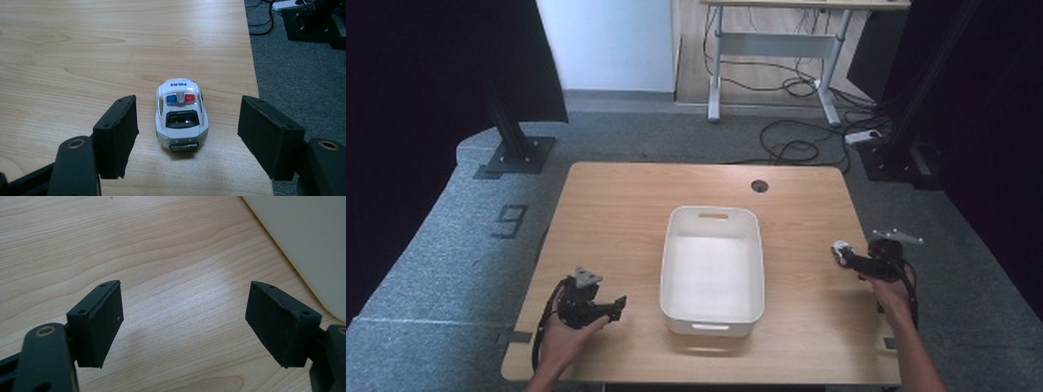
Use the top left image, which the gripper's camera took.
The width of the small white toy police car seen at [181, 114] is 3.9 centimeters.
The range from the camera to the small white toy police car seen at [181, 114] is 12.8 centimeters.
